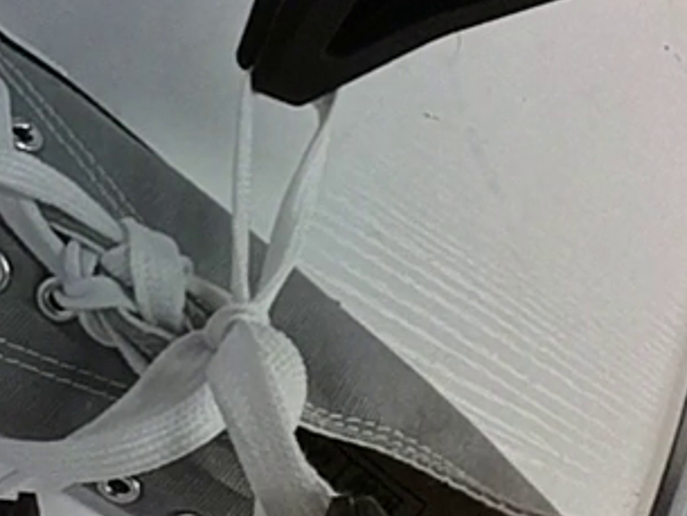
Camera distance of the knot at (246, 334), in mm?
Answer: Around 120 mm.
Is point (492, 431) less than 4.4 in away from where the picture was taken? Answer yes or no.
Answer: No.
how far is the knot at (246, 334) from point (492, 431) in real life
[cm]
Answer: I get 13.8 cm.
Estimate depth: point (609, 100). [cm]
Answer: 29.6 cm or so.
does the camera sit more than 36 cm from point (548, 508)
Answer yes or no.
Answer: No.
